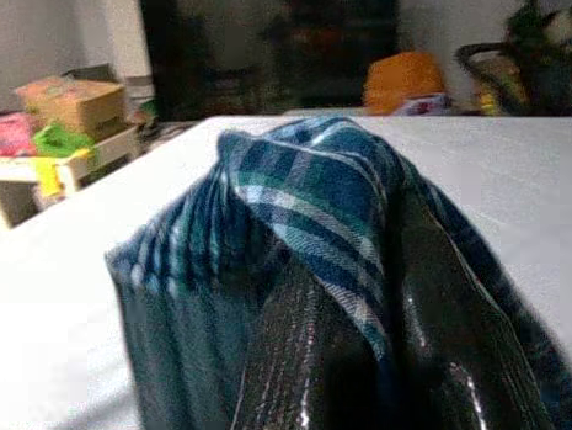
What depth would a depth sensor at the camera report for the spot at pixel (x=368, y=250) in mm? 68 millimetres
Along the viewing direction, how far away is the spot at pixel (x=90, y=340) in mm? 365 millimetres
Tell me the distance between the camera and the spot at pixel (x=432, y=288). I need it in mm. 63 millimetres
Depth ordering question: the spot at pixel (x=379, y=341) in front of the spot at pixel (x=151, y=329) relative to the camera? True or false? true
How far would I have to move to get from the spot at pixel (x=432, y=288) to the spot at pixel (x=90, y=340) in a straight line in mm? 349 millimetres
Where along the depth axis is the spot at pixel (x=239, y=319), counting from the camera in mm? 100 millimetres
